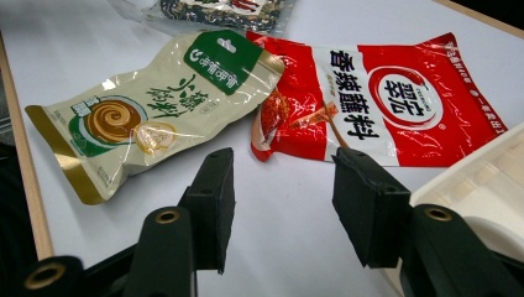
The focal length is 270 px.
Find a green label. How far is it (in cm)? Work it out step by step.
Position in the image: (223, 55)
Edge pixels: (207, 78), (238, 35)
Span in pixels = √((238 - 207)² + (78 - 35)²) = 53 px
Physical span ≈ 4.6 cm
Distance from the camera = focal length × physical span / span in pixels = 270 × 4.6 / 53 = 23.4 cm
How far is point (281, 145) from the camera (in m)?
0.206
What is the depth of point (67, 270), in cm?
5.5
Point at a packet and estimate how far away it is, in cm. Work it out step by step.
Position in the image: (161, 108)
Edge pixels: (57, 159), (253, 43)
Span in pixels = √((253 - 57)² + (159 - 43)²) = 228 px
Physical span ≈ 16.9 cm
Distance from the camera = focal length × physical span / span in pixels = 270 × 16.9 / 228 = 20.0 cm
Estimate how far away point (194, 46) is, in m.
0.253
